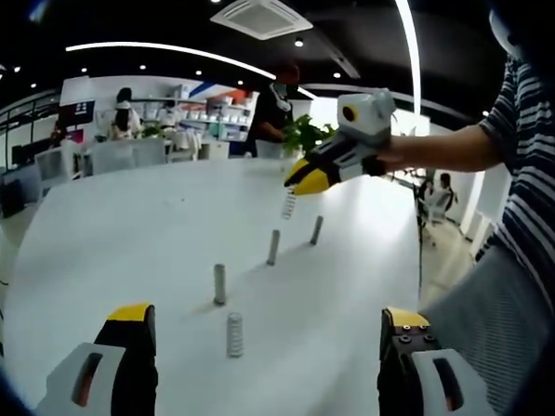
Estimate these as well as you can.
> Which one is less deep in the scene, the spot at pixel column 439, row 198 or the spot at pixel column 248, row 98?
The spot at pixel column 439, row 198
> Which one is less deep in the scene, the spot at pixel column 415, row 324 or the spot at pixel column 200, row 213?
The spot at pixel column 415, row 324
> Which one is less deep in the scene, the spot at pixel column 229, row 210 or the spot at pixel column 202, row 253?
The spot at pixel column 202, row 253
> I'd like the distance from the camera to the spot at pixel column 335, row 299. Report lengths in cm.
About 24.6 centimeters
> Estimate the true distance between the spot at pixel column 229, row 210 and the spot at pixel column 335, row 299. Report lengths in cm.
About 33.6 centimeters
